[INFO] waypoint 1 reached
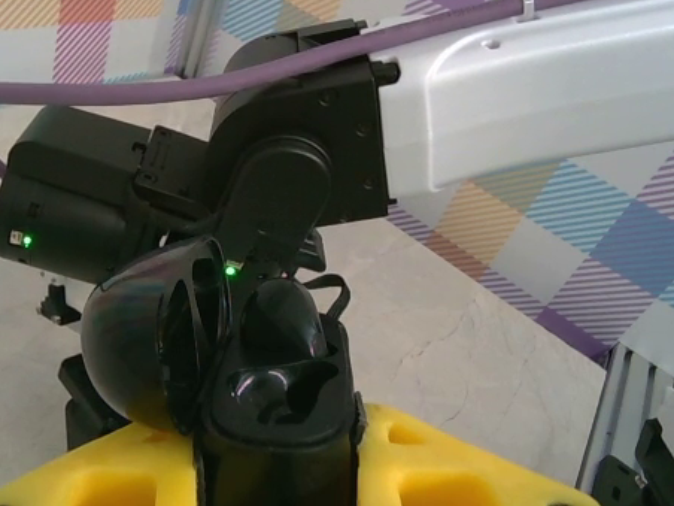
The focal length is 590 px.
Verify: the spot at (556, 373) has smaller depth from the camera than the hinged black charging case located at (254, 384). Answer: No
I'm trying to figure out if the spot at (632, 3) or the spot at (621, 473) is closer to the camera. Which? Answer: spot at (632, 3)
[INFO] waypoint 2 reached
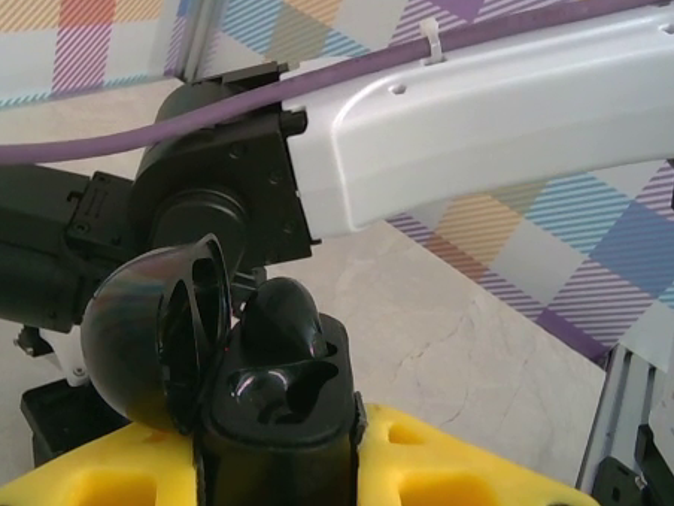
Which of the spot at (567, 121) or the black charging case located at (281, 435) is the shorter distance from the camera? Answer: black charging case located at (281, 435)
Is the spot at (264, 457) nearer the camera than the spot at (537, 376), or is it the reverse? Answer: spot at (264, 457)
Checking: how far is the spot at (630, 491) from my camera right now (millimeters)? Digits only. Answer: 555
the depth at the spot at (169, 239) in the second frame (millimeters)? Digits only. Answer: 202
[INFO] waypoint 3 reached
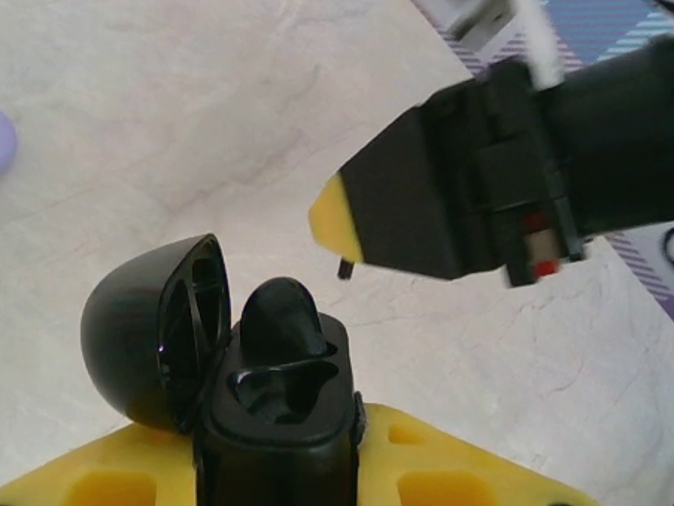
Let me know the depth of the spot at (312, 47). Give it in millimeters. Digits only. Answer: 547
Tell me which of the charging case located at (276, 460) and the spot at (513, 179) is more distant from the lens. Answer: spot at (513, 179)
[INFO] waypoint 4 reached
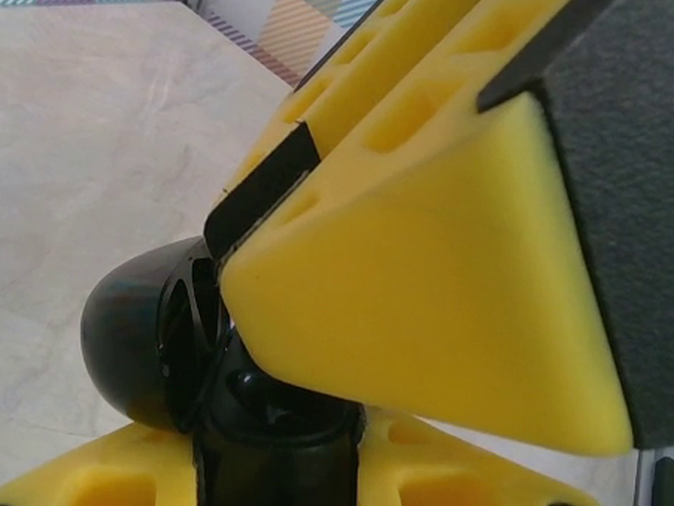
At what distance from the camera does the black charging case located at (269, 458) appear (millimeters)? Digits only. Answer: 66
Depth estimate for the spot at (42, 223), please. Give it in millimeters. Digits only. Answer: 375
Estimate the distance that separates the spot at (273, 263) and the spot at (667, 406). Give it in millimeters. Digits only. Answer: 37
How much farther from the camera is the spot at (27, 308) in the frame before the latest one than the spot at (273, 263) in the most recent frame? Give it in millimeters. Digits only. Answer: 224
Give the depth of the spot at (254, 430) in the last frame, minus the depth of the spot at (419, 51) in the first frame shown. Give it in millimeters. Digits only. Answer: -135
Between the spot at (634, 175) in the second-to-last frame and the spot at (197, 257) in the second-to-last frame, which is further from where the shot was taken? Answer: spot at (634, 175) in the second-to-last frame
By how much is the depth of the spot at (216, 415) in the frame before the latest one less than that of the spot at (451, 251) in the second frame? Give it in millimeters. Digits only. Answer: 768
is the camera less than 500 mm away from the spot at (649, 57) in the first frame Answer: Yes
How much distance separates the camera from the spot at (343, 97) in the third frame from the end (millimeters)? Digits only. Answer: 206
